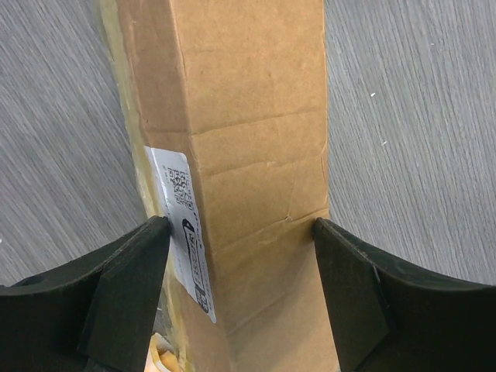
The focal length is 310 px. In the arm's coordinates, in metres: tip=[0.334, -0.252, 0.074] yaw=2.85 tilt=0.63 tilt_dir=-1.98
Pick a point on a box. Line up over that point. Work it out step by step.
Box: at (221, 77)
Where the gripper would land: (241, 224)
Gap right in the image ≈ -0.008 m
Gap up in the image ≈ 0.065 m
Image right, in the arm's axes = (cos(yaw), sin(yaw)) = (cos(2.85), sin(2.85)) = (-0.958, 0.287)
Image up, in the arm's axes = (-sin(yaw), cos(yaw)) = (-0.287, -0.958)
Move = gap right * image right + gap up * image up = -0.008 * (-0.958, 0.287) + 0.065 * (-0.287, -0.958) = (-0.011, -0.065) m
New position = tip + move = (0.334, -0.252) + (-0.011, -0.065) = (0.323, -0.317) m
Length of the move = sqrt((-0.011)^2 + (-0.065)^2) = 0.066 m
Lined up before moving (within 0.02 m)? 0.066 >= 0.02, so no
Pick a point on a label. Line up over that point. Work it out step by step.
Label: at (169, 164)
Where the gripper would land: (241, 224)
Gap right in the image ≈ -0.030 m
Gap up in the image ≈ 0.034 m
Image right, in the arm's axes = (cos(yaw), sin(yaw)) = (cos(2.85), sin(2.85)) = (-0.958, 0.287)
Image up, in the arm's axes = (-sin(yaw), cos(yaw)) = (-0.287, -0.958)
Move = gap right * image right + gap up * image up = -0.030 * (-0.958, 0.287) + 0.034 * (-0.287, -0.958) = (0.019, -0.041) m
New position = tip + move = (0.334, -0.252) + (0.019, -0.041) = (0.353, -0.293) m
Length of the move = sqrt(0.019^2 + (-0.041)^2) = 0.045 m
Lined up before moving (within 0.02 m)? 0.045 >= 0.02, so no
